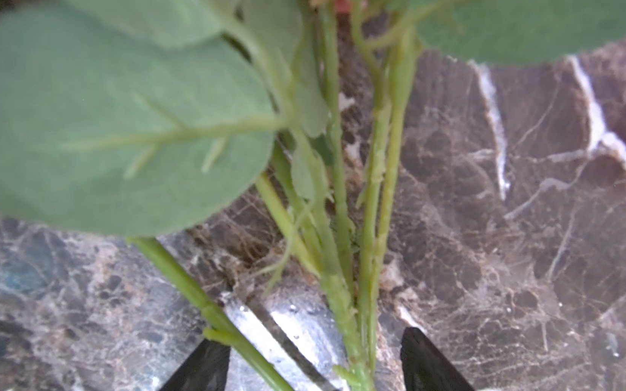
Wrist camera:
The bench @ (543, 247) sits 0.11m from the camera.
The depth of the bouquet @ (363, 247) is 0.10m.
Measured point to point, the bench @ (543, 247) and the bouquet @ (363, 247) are 0.09m apart.
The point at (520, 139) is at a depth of 0.10m.
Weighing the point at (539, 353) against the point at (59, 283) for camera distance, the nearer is the point at (59, 283).
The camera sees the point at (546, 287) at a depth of 0.12m.
